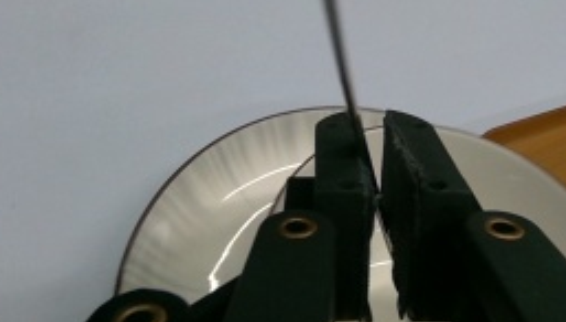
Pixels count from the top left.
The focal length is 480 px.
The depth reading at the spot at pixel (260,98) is 27.8 centimetres.
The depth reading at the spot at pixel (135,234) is 17.8 centimetres.
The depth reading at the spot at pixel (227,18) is 32.6 centimetres.
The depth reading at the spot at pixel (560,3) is 39.3 centimetres.
